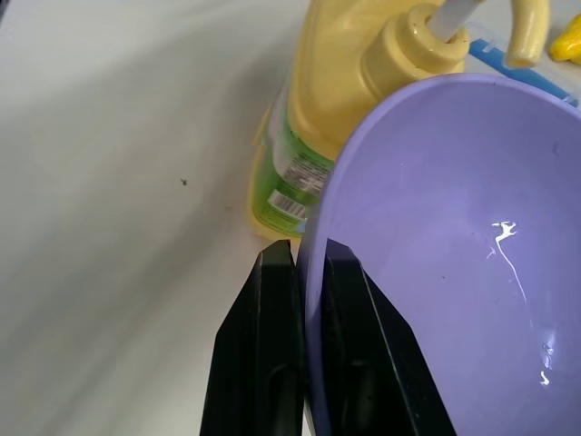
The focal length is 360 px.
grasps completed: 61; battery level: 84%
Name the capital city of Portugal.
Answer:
The capital of Portugal is Lisbon.
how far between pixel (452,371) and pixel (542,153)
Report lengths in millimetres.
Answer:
About 85 mm apart.
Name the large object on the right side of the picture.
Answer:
It is a purple bowl.
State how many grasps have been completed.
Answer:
61 grasps have been completed.
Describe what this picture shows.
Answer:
A black gripper holds the rim of a shiny purple bowl above a white surface, next to a yellow pump bottle with a green label.
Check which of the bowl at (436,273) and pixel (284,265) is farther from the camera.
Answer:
The bowl at (436,273) is deeper.
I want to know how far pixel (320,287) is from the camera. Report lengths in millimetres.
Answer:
71 mm.
